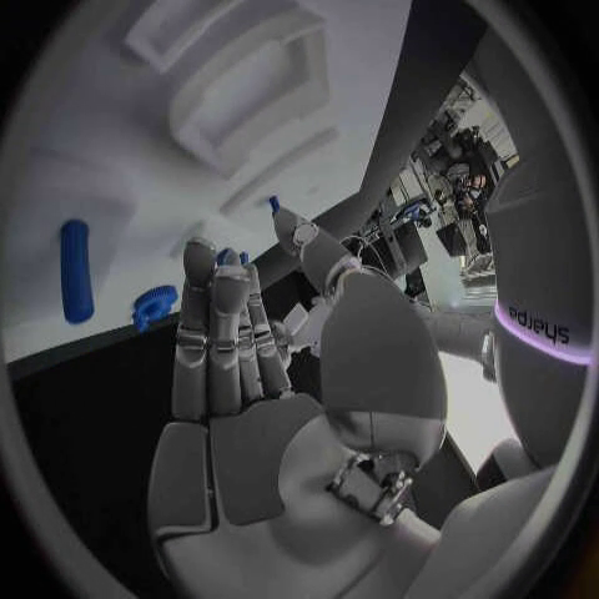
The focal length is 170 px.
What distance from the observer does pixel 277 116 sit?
0.074 metres

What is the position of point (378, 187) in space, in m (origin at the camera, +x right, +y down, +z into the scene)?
(0.165, -0.174, 0.278)

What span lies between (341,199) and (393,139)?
0.112 meters

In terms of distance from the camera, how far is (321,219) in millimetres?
298

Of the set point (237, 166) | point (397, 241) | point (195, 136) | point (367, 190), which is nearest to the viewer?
point (195, 136)

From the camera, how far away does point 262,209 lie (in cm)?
15.9

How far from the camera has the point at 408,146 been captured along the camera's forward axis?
169 millimetres

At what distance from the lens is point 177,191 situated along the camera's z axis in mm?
83

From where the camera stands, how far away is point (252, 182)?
12.0 cm

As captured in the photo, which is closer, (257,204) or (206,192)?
(206,192)

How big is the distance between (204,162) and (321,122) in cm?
8.0

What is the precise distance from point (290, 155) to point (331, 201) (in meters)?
0.143

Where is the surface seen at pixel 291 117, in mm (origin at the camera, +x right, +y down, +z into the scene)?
(-2, -87, 79)

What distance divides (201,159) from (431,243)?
3919mm

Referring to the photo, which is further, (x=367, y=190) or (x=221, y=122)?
(x=367, y=190)

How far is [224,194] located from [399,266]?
133.8 centimetres

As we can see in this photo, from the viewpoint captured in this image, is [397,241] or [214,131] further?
[397,241]

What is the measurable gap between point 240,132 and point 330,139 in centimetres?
7.5

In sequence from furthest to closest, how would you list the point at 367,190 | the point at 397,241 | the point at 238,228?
the point at 397,241, the point at 367,190, the point at 238,228

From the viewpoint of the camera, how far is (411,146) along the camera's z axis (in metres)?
0.169

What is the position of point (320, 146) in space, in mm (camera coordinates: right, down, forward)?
(20, -98, 114)

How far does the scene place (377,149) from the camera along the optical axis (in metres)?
0.154

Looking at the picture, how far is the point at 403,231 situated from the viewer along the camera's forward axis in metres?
1.173
